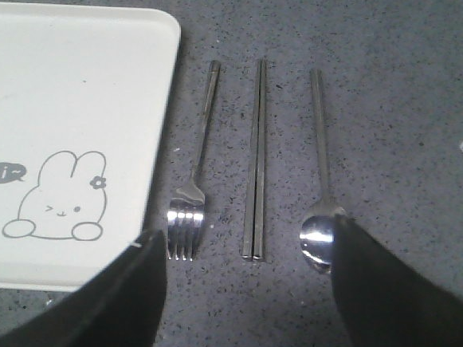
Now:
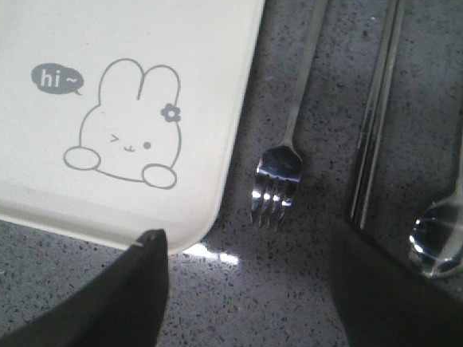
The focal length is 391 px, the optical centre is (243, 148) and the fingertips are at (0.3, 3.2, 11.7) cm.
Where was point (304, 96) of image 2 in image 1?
[203, 155]
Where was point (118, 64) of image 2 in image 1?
[56, 155]
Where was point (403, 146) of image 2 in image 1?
[283, 179]
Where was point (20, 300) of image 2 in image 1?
out of view
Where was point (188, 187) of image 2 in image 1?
[112, 235]
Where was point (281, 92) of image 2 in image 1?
[187, 157]
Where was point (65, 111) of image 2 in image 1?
[8, 194]
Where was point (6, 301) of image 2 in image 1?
out of view
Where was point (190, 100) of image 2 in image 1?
[114, 171]
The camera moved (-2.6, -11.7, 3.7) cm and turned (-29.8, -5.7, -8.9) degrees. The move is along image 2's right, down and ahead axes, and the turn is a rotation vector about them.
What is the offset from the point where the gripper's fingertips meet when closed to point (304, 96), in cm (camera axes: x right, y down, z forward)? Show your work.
Same point in image 1: (203, 155)
Lens distortion: small
Without the rotation = (203, 155) rotated by (29.8, 5.7, 8.9) degrees = (257, -70)
Parallax in y = -70 - 96 = -166 px
Pixels from centre = -70 - 148 = -218 px
Depth = (focal length * move down - pixels from centre * move ahead) / parallax = (391 * (-11.7) - (-218) * 3.7) / (-166) = (-4574.7 - (-806.6)) / (-166) = -3768.1 / (-166) = 22.7 cm
Right of the camera = (x - centre x) * depth / focal length = (304 - 243) * 22.7 / 391 = 3.5 cm
Down from the camera = (y - centre y) * depth / focal length = (96 - 148) * 22.7 / 391 = -3.0 cm
Offset = (right, down, depth) - fingertips = (3.5, -3.0, 22.7) - (0.3, 3.2, 11.7) = (3.2, -6.2, 11.0) cm
Is that point where the fingertips would close? no
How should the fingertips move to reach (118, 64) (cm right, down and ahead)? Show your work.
Same point in image 1: (56, 155)
Lens distortion: small
Without the rotation = (56, 155) rotated by (29.8, 5.7, 8.9) degrees = (96, -93)
Parallax in y = -93 - 64 = -157 px
Pixels from centre = -93 - 148 = -241 px
Depth = (focal length * move down - pixels from centre * move ahead) / parallax = (391 * (-11.7) - (-241) * 3.7) / (-157) = (-4574.7 - (-891.7)) / (-157) = -3683 / (-157) = 23.5 cm
Right of the camera = (x - centre x) * depth / focal length = (118 - 243) * 23.5 / 391 = -7.5 cm
Down from the camera = (y - centre y) * depth / focal length = (64 - 148) * 23.5 / 391 = -5.0 cm
Offset = (right, down, depth) - fingertips = (-7.5, -5.0, 23.5) - (0.3, 3.2, 11.7) = (-7.8, -8.2, 11.8) cm
Is that point where the fingertips would close? no
